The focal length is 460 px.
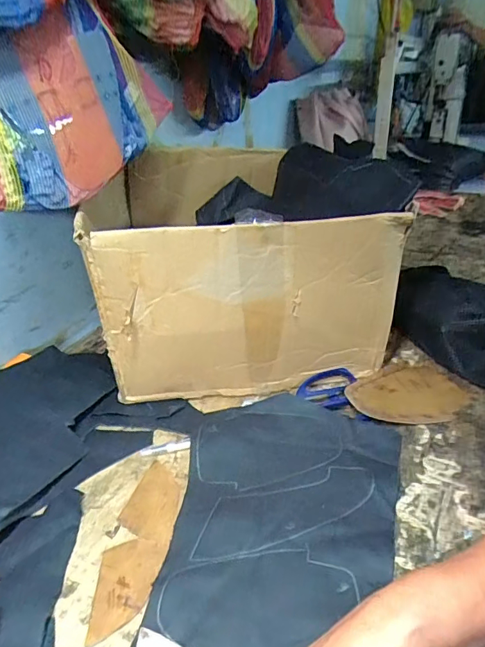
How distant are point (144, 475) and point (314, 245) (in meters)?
0.30

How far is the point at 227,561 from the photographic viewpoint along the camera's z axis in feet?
1.33

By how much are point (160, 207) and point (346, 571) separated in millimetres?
618

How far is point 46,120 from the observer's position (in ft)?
1.42

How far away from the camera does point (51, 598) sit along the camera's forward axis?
1.268 feet

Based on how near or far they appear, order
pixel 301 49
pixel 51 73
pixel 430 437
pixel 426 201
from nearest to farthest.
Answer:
pixel 51 73, pixel 430 437, pixel 301 49, pixel 426 201

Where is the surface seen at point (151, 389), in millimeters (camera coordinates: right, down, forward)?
(-114, 83, 574)

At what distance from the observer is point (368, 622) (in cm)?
25.5

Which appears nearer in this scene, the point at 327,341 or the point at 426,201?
the point at 327,341

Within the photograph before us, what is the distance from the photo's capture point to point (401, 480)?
470 millimetres

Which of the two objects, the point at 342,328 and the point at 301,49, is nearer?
the point at 342,328

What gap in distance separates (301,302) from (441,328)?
225 mm

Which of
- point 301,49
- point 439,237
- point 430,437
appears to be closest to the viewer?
point 430,437

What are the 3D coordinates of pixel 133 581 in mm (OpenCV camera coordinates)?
(-93, 221, 395)

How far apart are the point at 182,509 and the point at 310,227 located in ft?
1.02

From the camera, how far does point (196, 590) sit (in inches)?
15.07

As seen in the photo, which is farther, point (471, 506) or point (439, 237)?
point (439, 237)

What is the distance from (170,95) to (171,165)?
0.16 m

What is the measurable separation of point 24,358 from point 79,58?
1.235 feet

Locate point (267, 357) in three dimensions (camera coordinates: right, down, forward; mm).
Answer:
(31, 41, 561)

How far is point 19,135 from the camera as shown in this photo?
407 millimetres

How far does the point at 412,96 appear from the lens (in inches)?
71.56

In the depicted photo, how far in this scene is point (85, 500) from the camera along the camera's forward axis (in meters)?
0.47
